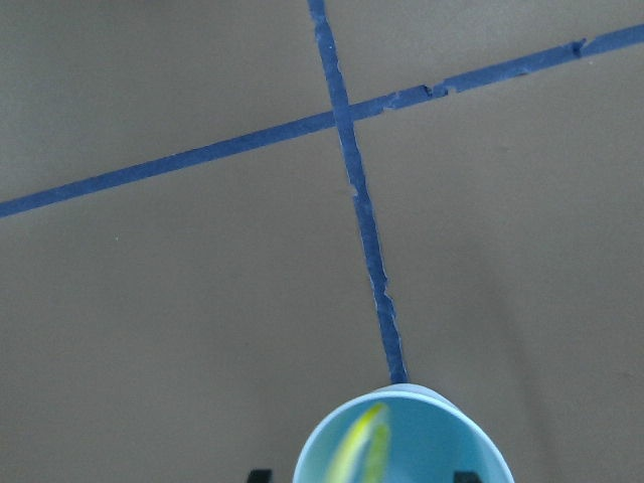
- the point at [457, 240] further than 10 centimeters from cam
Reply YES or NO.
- YES
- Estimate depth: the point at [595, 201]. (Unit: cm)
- Looks like 23.5 centimeters.
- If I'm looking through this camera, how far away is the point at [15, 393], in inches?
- Looks like 11.3 inches.
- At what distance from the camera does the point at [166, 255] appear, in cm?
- Around 27.7 centimeters.
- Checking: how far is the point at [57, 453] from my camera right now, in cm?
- 27.7 centimeters from the camera.
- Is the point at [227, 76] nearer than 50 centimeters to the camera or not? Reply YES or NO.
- YES
